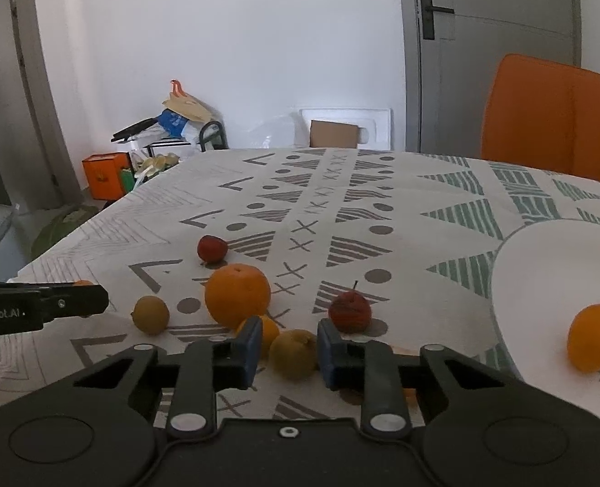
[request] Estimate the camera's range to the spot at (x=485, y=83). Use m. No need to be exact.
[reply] Approx. 1.23 m.
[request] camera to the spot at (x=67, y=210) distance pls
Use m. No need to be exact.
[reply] Approx. 2.18 m.
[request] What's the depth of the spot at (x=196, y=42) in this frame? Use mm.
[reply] Approx. 1553 mm.
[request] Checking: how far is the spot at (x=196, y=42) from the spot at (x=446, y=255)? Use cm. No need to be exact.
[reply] Approx. 184 cm.
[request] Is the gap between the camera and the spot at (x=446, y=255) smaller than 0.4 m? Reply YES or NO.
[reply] YES.
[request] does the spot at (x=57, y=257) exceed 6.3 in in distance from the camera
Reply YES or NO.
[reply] YES.
